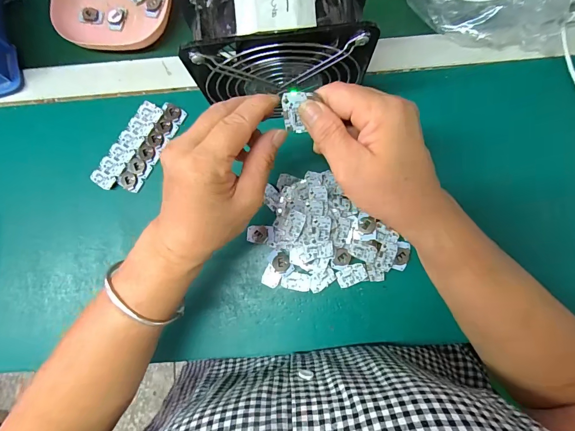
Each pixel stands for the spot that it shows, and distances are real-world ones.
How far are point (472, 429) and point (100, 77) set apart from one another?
48.6 cm

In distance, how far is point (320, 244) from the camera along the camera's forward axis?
0.338 meters

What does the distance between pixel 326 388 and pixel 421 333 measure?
149mm

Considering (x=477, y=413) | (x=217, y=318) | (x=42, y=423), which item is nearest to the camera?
(x=477, y=413)

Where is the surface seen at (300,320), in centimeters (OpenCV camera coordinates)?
(1.4, 10.9, 35.8)

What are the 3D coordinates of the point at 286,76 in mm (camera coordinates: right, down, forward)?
(-1, -123, 303)

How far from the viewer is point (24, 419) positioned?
0.797 feet

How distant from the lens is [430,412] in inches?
8.26

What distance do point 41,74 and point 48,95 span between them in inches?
1.20

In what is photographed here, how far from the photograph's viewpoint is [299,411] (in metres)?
0.237

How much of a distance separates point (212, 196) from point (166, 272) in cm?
7.2

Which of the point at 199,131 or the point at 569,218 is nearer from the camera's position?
the point at 199,131

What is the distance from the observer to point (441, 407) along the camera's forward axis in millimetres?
212

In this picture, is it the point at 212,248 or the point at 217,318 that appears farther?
the point at 217,318

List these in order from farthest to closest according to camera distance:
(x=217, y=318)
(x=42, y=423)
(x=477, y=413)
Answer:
(x=217, y=318), (x=42, y=423), (x=477, y=413)

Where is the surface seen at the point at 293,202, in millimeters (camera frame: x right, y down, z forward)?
(6, -13, 342)

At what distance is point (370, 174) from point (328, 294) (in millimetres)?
180

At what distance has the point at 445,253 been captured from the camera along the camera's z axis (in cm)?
23.0

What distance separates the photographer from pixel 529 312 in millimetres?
240

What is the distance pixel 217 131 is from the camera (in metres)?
0.216

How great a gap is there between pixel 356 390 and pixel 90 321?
203 millimetres

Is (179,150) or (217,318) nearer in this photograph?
(179,150)

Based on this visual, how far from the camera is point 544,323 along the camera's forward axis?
0.240m
